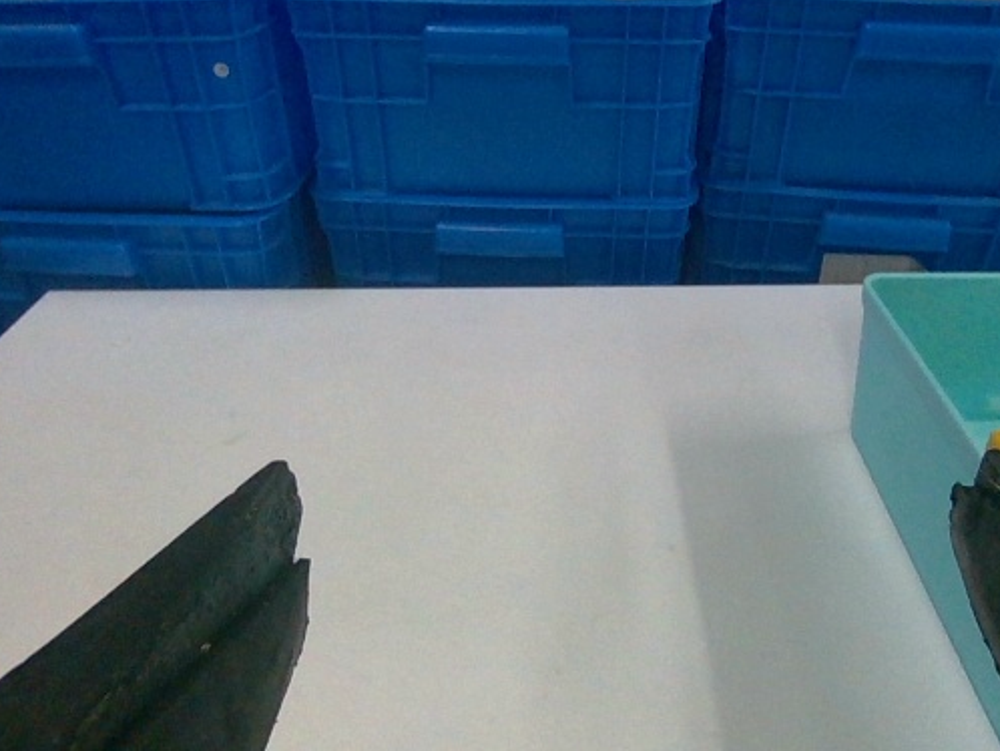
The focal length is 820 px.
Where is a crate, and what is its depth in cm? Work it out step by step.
Position in the image: (555, 93)
Opposite edges: (304, 53), (702, 64)
Apparent size = √((702 - 304)² + (64 - 53)²) = 398 px
Actual size ≈ 28.8 cm
Distance = focal length × actual size / apparent size = 820 × 28.8 / 398 = 59.3 cm
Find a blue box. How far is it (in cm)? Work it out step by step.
Position in the image: (398, 239)
Opposite edges: (330, 239), (683, 239)
Apparent size = 683 - 330 = 353 px
Actual size ≈ 28.9 cm
Distance = focal length × actual size / apparent size = 820 × 28.9 / 353 = 67.1 cm
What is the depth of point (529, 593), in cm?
37.9
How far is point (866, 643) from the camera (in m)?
0.356
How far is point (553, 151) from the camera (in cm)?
62.2
